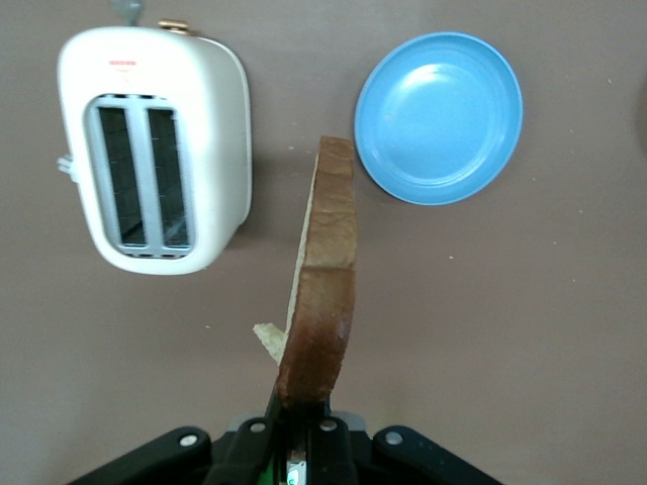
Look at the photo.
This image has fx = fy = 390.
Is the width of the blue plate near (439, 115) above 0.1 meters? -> Yep
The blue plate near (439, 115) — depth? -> 47.3 centimeters
